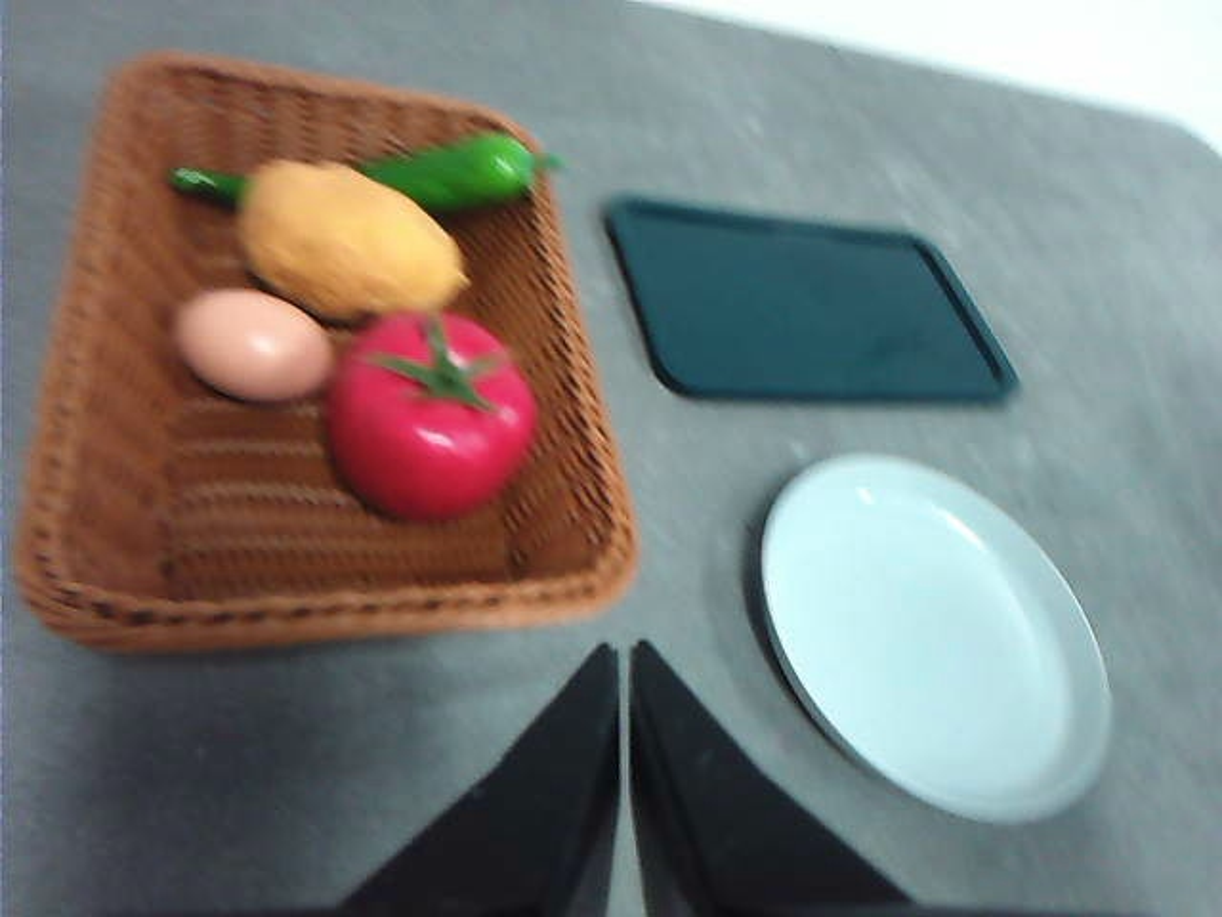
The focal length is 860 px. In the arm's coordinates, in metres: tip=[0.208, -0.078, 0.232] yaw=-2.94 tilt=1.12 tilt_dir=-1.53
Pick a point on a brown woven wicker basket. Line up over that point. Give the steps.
Brown woven wicker basket: at (575, 501)
Where the gripper would land: below the image
Gap right in the image ≈ 0.028 m
Gap up in the image ≈ 0.160 m
Image right, in the arm's axes = (cos(yaw), sin(yaw)) = (cos(-2.94), sin(-2.94)) = (-0.980, -0.200)
Image up, in the arm's axes = (-sin(yaw), cos(yaw)) = (0.200, -0.980)
Move = gap right · image right + gap up · image up = 0.028 · (-0.980, -0.200) + 0.160 · (0.200, -0.980) = (0.005, -0.162) m
New position = tip + move = (0.208, -0.078) + (0.005, -0.162) = (0.213, -0.240) m
Length of the move = √(0.005² + (-0.162)²) = 0.162 m
Already lined up (within 0.02 m)? 0.162 ≥ 0.02, so no
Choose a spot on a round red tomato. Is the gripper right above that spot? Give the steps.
Round red tomato: at (430, 413)
Where the gripper would land: below the image
Gap right in the image ≈ -0.035 m
Gap up in the image ≈ 0.160 m
Image right, in the arm's axes = (cos(yaw), sin(yaw)) = (cos(-2.94), sin(-2.94)) = (-0.980, -0.200)
Image up, in the arm's axes = (-sin(yaw), cos(yaw)) = (0.200, -0.980)
Move = gap right · image right + gap up · image up = -0.035 · (-0.980, -0.200) + 0.160 · (0.200, -0.980) = (0.066, -0.150) m
New position = tip + move = (0.208, -0.078) + (0.066, -0.150) = (0.274, -0.228) m
Length of the move = √(0.066² + (-0.150)²) = 0.164 m
Lined up (within 0.02 m)? 0.164 ≥ 0.02, so no
